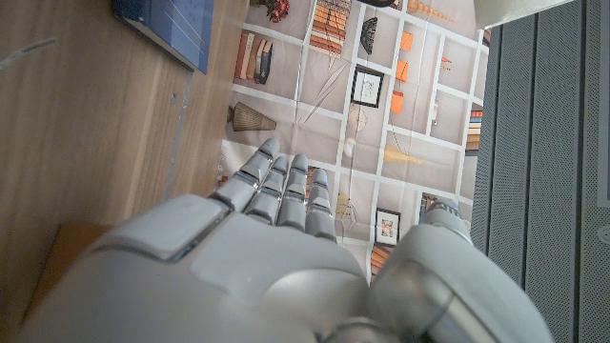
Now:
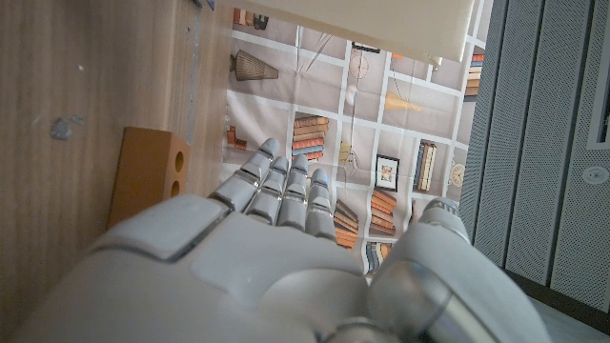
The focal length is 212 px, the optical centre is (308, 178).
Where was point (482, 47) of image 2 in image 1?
[480, 104]
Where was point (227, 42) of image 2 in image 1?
[226, 95]
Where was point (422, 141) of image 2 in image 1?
[424, 195]
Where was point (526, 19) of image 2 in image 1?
[519, 76]
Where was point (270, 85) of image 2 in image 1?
[267, 136]
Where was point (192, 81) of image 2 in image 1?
[175, 143]
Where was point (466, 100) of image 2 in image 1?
[468, 154]
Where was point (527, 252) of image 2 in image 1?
[547, 317]
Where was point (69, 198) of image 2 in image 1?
out of view
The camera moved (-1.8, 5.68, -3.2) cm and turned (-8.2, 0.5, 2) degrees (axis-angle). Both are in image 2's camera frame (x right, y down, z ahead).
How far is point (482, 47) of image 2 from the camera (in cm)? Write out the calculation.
In image 1: (480, 104)
Lens distortion: small, but non-square pixels can throw off triangulation
Depth by eye: about 75.0 cm
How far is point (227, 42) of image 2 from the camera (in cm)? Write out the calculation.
In image 1: (226, 95)
Lens distortion: small, but non-square pixels can throw off triangulation
Depth by eye: about 53.3 cm
